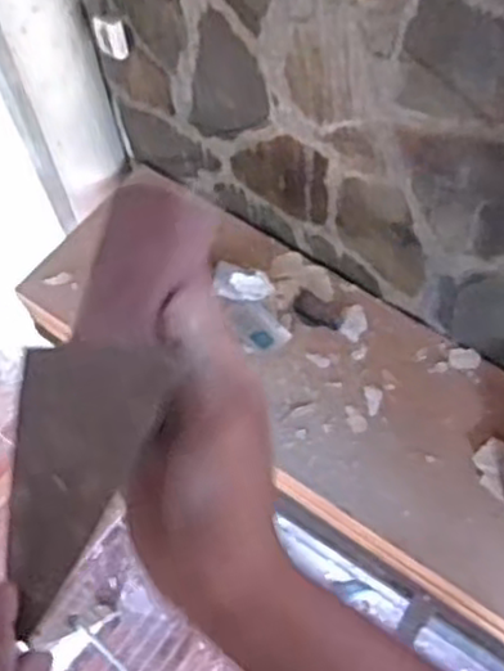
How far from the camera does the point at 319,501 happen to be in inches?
43.34

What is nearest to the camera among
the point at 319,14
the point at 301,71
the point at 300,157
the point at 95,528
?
the point at 95,528

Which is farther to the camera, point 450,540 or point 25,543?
point 450,540

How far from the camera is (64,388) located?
346 mm

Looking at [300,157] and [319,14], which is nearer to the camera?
[319,14]

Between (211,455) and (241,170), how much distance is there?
94.3 cm

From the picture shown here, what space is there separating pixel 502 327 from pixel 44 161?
30.10 inches

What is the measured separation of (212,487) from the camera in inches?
13.09

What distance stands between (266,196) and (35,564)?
3.185 feet

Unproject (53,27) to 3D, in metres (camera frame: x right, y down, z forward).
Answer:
(-0.254, -0.392, 1.124)

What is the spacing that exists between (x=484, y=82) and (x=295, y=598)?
631 millimetres

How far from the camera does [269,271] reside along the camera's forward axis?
127.2 cm

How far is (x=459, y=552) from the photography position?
41.71 inches

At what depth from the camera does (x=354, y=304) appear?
1243 mm

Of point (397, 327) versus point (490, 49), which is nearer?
point (490, 49)

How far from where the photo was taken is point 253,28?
0.980 m

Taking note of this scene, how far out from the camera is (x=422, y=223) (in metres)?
1.053

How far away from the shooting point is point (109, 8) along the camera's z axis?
1.131 m

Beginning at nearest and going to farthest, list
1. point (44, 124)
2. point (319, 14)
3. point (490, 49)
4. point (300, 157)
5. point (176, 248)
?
point (176, 248)
point (490, 49)
point (319, 14)
point (300, 157)
point (44, 124)

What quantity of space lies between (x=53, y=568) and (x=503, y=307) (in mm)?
874

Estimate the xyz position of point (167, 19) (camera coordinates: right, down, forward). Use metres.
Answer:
(-0.103, -0.385, 1.073)

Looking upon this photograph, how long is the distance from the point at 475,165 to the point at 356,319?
357 millimetres

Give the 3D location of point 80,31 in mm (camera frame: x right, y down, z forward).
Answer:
(-228, -404, 1170)
